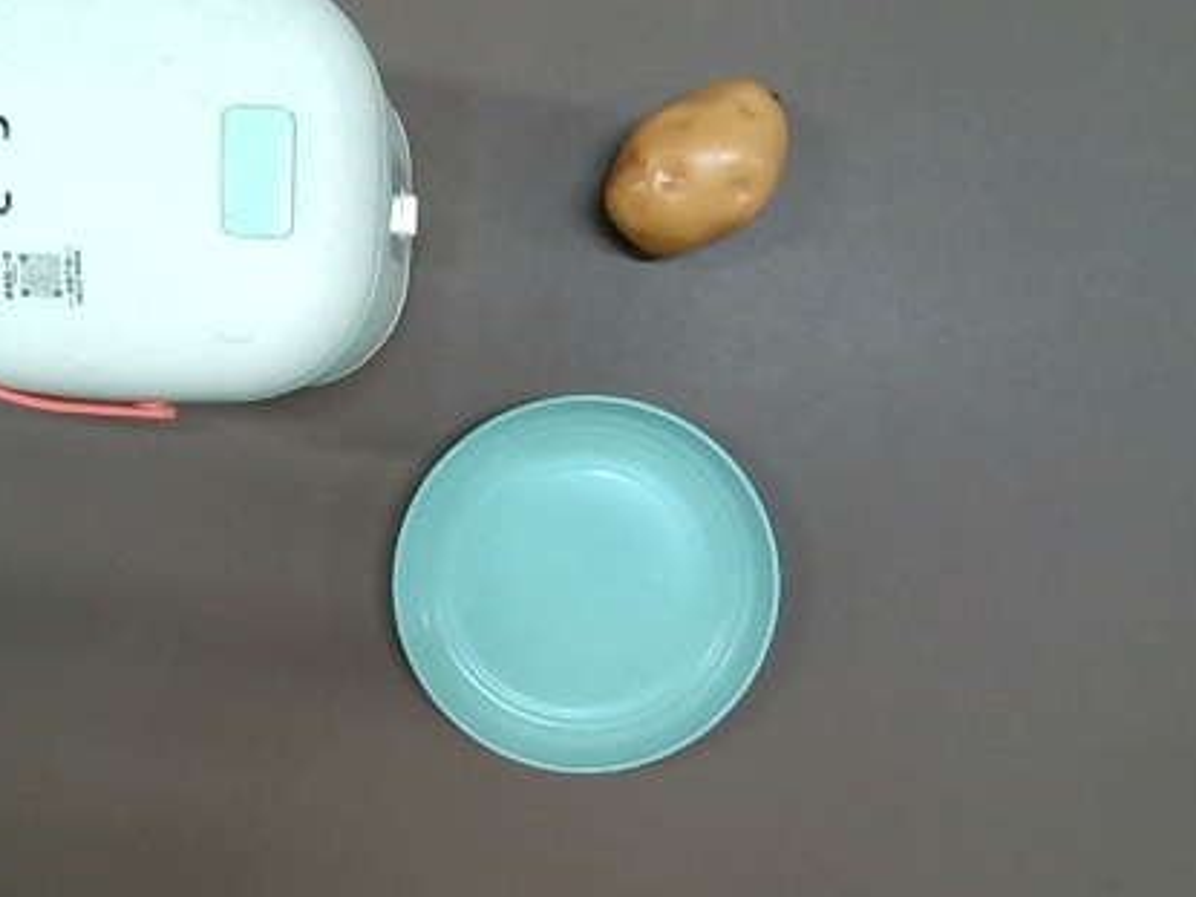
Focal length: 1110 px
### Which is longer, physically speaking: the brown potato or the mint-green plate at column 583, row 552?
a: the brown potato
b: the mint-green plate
b

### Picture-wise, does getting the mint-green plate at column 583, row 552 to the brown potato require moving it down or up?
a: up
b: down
a

